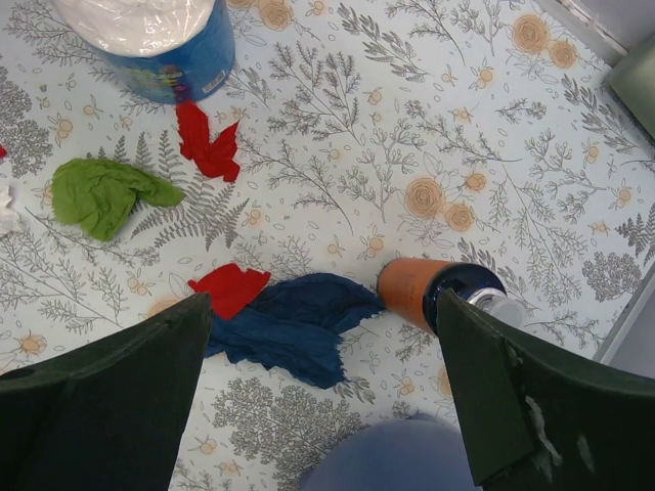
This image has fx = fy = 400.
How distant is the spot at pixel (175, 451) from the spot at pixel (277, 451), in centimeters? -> 29.0 centimeters
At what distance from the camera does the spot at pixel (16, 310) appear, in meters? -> 0.346 meters
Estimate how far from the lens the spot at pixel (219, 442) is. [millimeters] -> 369 millimeters
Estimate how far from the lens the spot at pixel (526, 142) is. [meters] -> 0.405 meters
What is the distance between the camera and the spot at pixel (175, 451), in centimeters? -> 11.7 centimeters
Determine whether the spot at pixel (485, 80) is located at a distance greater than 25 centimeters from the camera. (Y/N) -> Y
